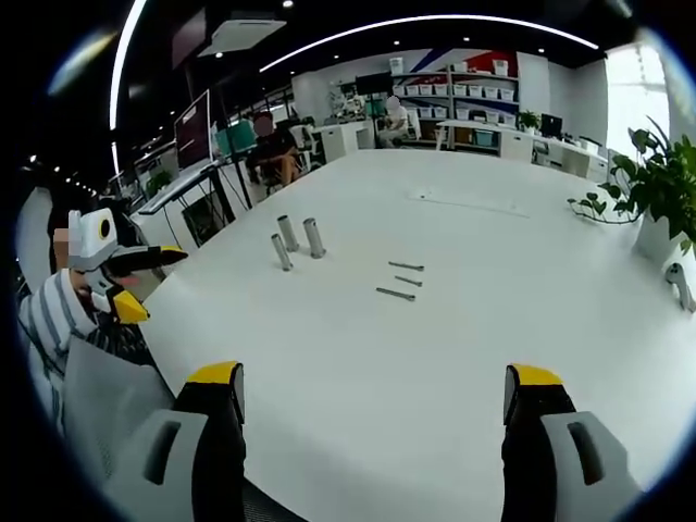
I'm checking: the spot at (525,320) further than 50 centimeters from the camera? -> No
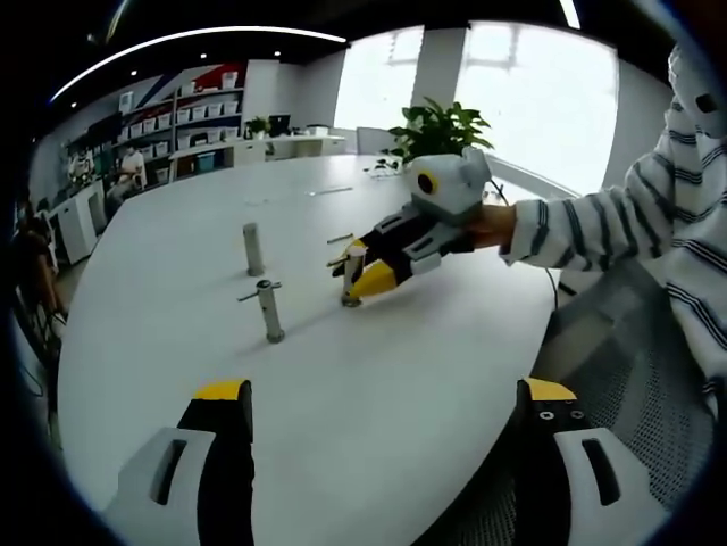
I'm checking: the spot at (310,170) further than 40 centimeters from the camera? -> Yes
